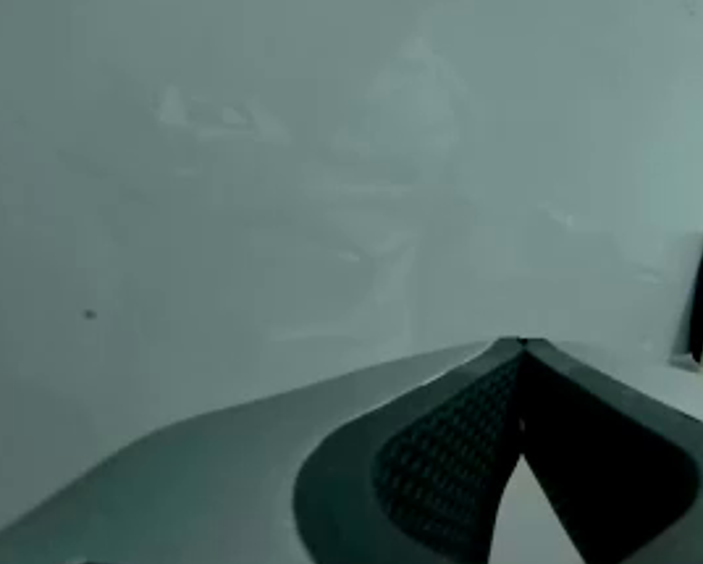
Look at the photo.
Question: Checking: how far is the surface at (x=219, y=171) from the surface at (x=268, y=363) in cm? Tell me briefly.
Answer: Around 6.2cm, point to point.

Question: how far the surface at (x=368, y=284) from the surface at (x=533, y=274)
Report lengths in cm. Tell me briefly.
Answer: Around 8.0cm.

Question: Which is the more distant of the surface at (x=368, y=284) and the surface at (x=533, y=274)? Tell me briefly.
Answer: the surface at (x=533, y=274)

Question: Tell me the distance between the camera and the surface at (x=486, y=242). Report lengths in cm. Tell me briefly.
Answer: 15.8cm from the camera.

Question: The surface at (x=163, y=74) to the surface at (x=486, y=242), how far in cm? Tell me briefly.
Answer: About 12.8cm.

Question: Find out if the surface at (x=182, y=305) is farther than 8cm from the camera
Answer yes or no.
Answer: yes

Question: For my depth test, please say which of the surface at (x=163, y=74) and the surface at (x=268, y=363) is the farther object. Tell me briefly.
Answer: The surface at (x=268, y=363) is more distant.

